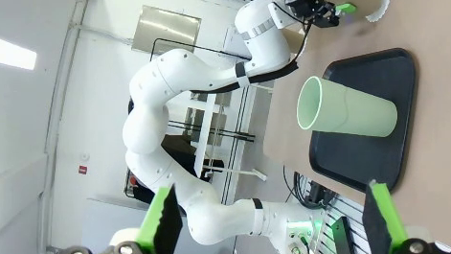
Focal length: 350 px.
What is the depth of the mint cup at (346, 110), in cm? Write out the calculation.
Real span ≈ 7.0 cm
Endpoints: (344, 132), (349, 88)
Span in the image = sqrt((349 - 344)^2 + (132 - 88)^2) = 44 px
Depth = focal length * real span / span in the image = 350 * 7.0 / 44 = 55.7 cm
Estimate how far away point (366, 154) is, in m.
0.629
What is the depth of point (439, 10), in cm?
50.1
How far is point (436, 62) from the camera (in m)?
0.494
